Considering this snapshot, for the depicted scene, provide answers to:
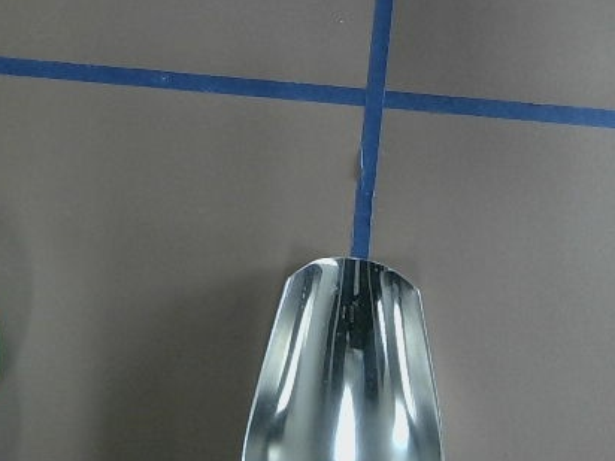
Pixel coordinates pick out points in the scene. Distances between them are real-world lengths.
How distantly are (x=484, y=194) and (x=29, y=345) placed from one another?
0.870ft

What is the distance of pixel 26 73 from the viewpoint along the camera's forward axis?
388mm

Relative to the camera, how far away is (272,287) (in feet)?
1.258

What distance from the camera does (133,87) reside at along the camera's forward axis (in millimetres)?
386

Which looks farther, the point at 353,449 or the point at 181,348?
the point at 181,348

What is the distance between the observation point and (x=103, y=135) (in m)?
0.387

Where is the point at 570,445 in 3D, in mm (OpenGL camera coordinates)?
(142, -116, -377)

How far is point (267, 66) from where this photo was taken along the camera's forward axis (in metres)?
0.383

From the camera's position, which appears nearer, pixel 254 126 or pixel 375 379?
pixel 375 379

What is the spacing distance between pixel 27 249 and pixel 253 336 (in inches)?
5.32

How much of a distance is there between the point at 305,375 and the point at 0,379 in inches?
6.76

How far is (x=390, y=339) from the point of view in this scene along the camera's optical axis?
364mm

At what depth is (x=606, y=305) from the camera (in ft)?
1.232

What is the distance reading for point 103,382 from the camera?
1.273 feet

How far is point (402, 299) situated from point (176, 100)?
16.6 cm

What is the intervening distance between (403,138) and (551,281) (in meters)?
0.112

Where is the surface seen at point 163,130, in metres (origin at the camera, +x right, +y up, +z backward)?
(-0.081, 0.056, -0.386)

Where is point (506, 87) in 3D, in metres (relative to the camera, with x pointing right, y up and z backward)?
(0.111, 0.079, -0.377)

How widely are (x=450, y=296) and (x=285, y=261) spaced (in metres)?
0.092

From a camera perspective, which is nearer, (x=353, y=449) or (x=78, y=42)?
(x=353, y=449)

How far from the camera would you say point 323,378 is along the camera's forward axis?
360 millimetres
